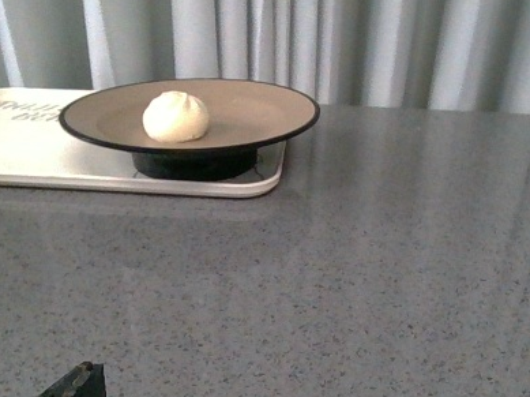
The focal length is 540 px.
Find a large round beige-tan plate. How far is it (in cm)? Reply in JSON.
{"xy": [252, 113], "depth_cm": 55.6}
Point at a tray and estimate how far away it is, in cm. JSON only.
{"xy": [2, 135], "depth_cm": 58.1}
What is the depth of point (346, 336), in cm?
29.1
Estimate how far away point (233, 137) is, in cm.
50.2
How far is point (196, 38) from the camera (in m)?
0.669
